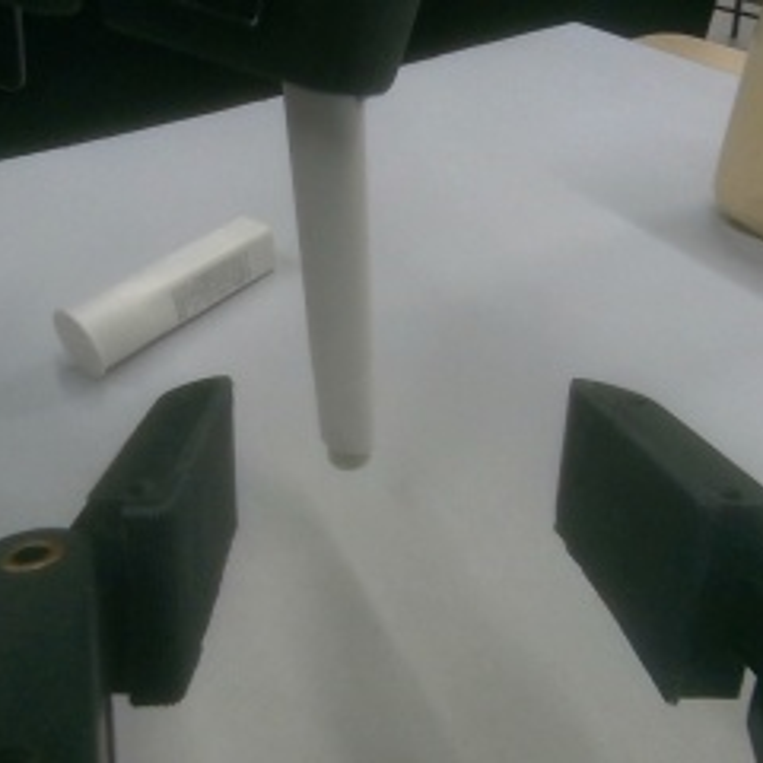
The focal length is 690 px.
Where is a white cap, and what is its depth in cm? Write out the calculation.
Pixel: (163, 294)
Edge pixels: (69, 349), (272, 243)
Size in pixels = √((272 - 69)² + (349 - 243)²) = 229 px
Actual size ≈ 9.0 cm
Depth = focal length × actual size / size in pixels = 690 × 9.0 / 229 = 27.1 cm
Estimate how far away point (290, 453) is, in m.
0.212
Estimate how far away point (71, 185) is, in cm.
36.6
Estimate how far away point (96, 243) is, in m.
0.318
